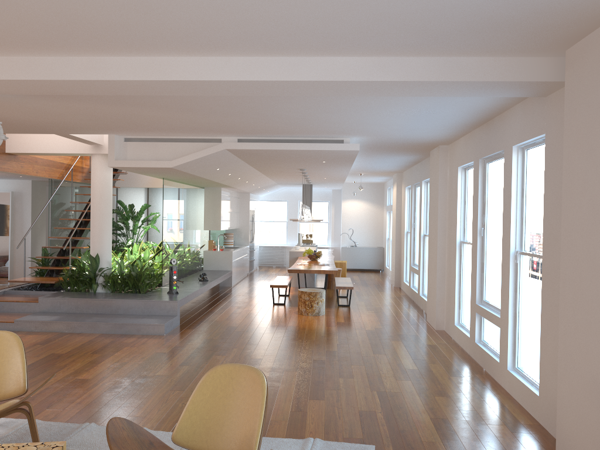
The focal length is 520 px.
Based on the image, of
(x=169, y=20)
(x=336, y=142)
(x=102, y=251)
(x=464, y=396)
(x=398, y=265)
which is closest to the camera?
(x=169, y=20)

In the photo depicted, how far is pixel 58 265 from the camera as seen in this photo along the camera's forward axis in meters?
9.21

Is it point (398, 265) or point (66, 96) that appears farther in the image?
point (398, 265)

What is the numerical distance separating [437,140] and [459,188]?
725 millimetres

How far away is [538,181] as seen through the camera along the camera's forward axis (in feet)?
15.0

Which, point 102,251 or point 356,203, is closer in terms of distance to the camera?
point 102,251

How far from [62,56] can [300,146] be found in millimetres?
3545

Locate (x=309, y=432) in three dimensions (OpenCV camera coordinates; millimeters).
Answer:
(73, 1569, 3924)

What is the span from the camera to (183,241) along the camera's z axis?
33.9 ft

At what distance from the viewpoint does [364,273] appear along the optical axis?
595 inches

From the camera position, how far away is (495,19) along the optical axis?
119 inches

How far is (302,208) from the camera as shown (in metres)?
9.76

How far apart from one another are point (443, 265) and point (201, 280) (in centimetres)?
461

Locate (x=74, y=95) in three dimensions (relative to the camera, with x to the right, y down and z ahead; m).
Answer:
(-2.07, -1.19, 4.76)

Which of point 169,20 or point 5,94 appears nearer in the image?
point 169,20

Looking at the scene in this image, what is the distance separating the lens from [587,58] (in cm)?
325

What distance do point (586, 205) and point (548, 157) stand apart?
3.25 ft

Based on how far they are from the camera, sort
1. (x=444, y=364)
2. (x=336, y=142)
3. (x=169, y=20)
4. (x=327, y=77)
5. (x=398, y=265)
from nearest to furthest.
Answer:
(x=169, y=20)
(x=327, y=77)
(x=444, y=364)
(x=336, y=142)
(x=398, y=265)

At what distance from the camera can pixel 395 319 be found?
331 inches

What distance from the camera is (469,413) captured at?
4368 mm

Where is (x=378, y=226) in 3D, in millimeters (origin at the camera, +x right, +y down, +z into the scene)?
(2445, 46, 16239)

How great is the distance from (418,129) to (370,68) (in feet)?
8.64

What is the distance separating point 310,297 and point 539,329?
179 inches
